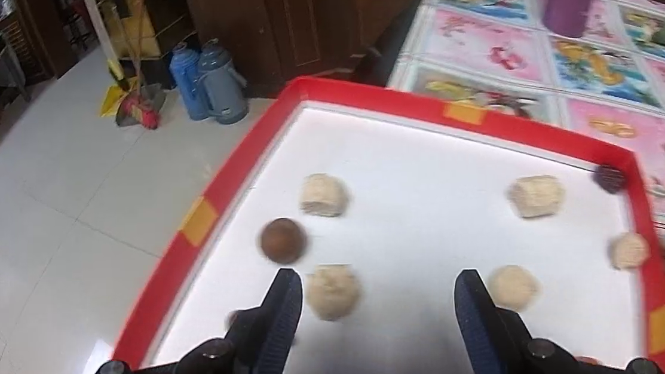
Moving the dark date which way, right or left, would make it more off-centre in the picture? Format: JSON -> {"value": "right"}
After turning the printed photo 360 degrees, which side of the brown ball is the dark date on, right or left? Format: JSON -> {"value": "right"}
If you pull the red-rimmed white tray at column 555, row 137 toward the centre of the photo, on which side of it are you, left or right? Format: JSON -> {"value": "left"}
